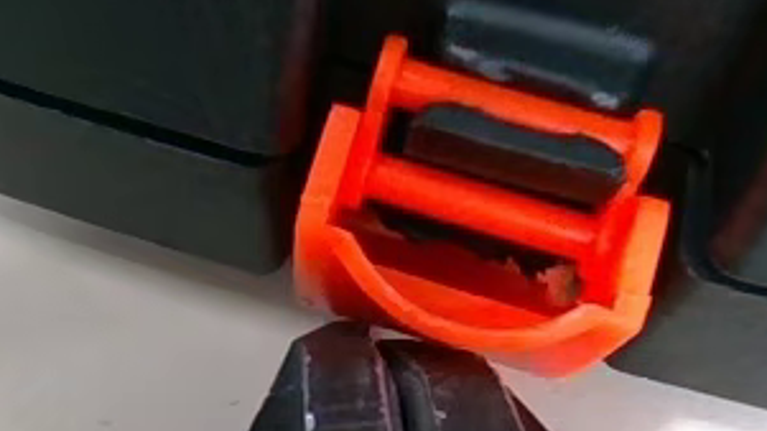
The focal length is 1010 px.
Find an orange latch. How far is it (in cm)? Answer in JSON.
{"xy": [454, 258], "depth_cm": 8.4}
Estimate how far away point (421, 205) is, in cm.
8.1
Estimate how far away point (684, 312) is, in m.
0.083
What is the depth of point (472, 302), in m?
0.084
